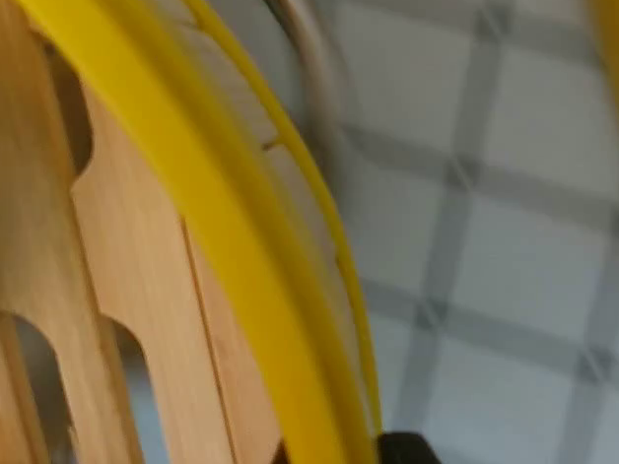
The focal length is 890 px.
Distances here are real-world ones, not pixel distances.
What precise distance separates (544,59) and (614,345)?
0.08 m

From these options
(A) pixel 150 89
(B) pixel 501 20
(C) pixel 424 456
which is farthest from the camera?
(B) pixel 501 20

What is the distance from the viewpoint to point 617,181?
0.24 m

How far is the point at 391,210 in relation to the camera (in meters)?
0.25

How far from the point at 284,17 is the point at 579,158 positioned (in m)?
0.09

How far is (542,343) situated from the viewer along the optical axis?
0.824ft

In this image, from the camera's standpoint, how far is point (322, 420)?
0.256 ft

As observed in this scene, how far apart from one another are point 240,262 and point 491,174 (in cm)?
18.6

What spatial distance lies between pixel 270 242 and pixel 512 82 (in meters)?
0.19

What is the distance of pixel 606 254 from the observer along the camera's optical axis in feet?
0.81

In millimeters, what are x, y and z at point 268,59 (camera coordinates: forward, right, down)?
(253, -11, -48)

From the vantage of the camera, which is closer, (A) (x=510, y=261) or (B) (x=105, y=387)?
(B) (x=105, y=387)

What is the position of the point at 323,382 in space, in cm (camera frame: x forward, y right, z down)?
(7.7, 0.1, 1.3)

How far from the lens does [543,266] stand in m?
0.25

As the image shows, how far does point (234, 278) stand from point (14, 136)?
0.177 feet

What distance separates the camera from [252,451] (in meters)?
0.12

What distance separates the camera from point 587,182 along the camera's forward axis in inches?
9.70

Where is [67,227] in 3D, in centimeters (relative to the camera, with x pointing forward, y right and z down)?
(11.6, -3.1, -0.1)

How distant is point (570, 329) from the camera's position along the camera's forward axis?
25.0cm

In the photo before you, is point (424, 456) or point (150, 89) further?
point (424, 456)

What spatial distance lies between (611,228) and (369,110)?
0.07 meters

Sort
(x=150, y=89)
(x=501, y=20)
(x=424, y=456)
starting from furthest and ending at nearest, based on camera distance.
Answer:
(x=501, y=20)
(x=424, y=456)
(x=150, y=89)

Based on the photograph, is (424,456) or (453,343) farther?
(453,343)
